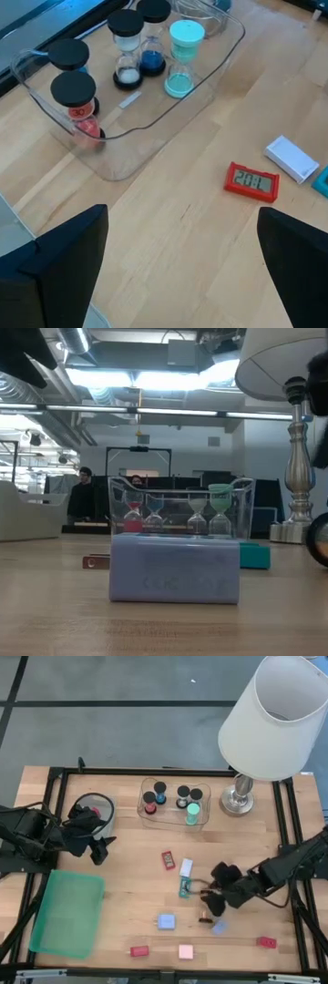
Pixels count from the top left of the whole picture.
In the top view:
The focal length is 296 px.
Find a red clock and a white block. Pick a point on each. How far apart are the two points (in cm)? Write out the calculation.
Red clock: at (251, 182), depth ≈ 36.5 cm
White block: at (291, 158), depth ≈ 38.0 cm
Difference in the image plane ≈ 6.4 cm
Depth difference = 38.0 - 36.5 = 1.5 cm
Straight-line distance = √(difference in the image plane² + depth difference²) = √(6.4² + 1.5²) = 6.6 cm
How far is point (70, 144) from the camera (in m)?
0.393
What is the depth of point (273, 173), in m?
0.385
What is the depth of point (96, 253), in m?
0.094
